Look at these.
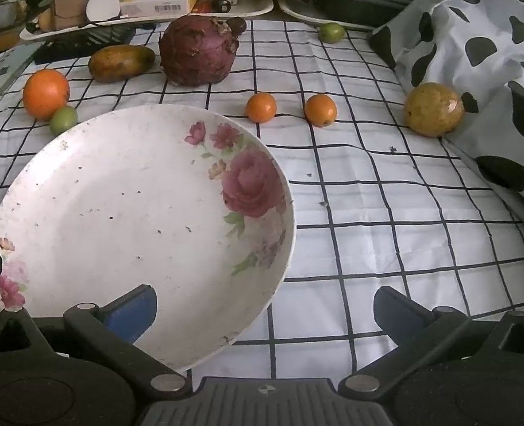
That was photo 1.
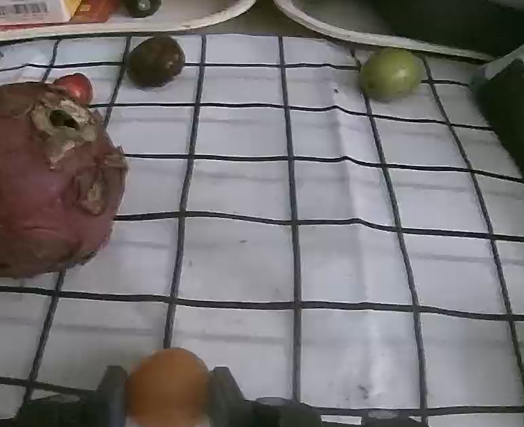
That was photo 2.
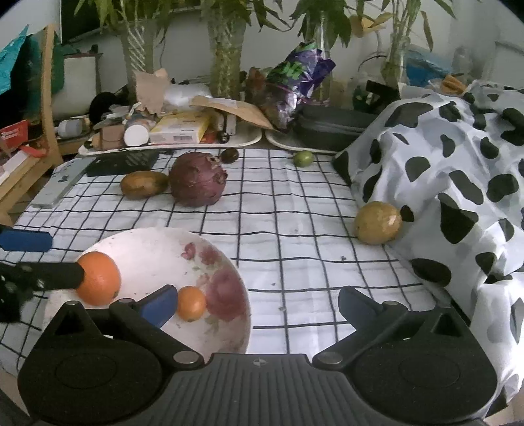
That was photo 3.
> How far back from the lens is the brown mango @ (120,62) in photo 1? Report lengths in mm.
299 millimetres.
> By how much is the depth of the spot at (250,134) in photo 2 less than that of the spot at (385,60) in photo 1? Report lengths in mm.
132 millimetres.
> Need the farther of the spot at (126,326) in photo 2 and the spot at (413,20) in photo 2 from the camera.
The spot at (413,20) in photo 2.
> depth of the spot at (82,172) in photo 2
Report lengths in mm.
159 millimetres.
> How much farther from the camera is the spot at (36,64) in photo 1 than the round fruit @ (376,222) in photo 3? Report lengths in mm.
84 millimetres.
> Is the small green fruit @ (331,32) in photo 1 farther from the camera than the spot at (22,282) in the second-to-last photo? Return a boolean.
True
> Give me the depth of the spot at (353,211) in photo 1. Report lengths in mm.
236 millimetres.
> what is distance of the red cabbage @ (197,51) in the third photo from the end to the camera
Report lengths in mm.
270 millimetres.
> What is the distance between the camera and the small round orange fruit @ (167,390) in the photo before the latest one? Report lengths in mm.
129 millimetres.
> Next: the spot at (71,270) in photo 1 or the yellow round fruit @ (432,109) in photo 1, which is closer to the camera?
The spot at (71,270) in photo 1.
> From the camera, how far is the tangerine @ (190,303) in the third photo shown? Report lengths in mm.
195 millimetres.
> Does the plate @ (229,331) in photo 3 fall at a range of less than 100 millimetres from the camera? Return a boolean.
False
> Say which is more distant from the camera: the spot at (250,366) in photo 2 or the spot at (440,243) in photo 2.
The spot at (440,243) in photo 2.
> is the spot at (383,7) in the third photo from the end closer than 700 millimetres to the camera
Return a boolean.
True
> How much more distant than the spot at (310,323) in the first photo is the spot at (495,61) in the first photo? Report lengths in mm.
103 millimetres.
